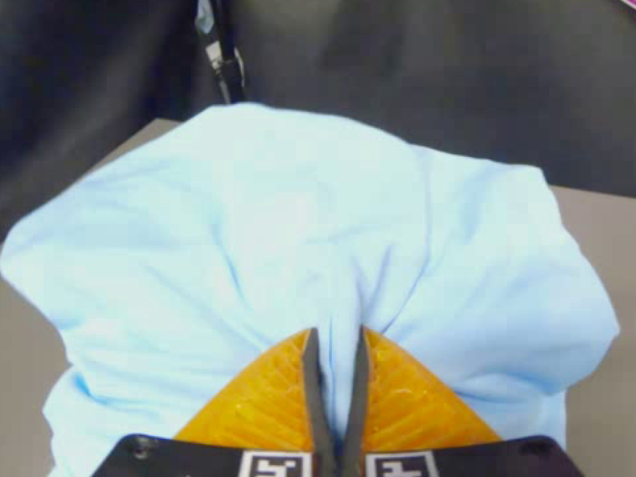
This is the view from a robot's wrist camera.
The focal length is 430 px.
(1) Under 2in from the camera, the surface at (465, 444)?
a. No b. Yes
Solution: a. No
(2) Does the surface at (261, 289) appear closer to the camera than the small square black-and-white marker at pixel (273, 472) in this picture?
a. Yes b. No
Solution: b. No
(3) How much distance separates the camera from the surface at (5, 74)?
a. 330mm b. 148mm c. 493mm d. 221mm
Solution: d. 221mm
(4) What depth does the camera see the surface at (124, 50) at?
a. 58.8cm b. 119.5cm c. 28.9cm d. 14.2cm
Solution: c. 28.9cm
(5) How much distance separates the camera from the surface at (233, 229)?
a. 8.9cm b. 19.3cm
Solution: b. 19.3cm
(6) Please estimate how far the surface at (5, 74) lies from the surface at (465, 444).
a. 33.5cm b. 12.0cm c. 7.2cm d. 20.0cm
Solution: a. 33.5cm
